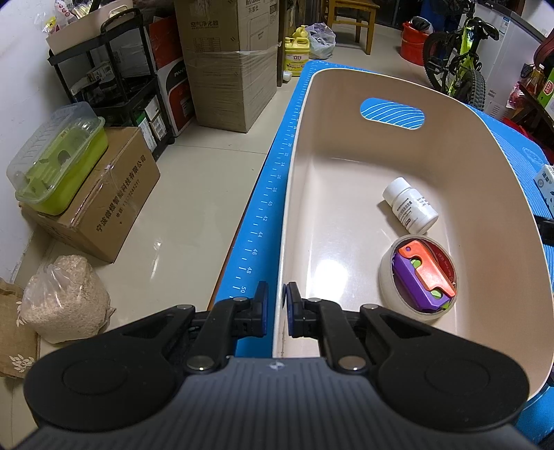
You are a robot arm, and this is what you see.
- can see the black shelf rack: Yes
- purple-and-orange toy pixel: column 426, row 273
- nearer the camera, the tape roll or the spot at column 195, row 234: The tape roll
